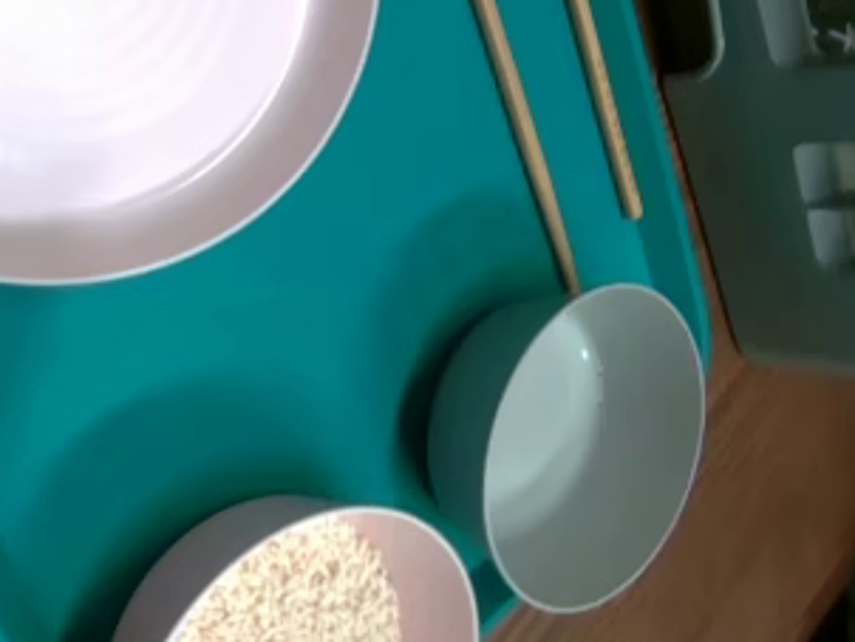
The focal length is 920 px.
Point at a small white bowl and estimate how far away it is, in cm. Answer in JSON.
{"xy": [570, 403], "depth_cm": 38.4}
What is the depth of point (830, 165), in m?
0.382
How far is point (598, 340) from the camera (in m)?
0.371
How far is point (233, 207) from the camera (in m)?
0.270
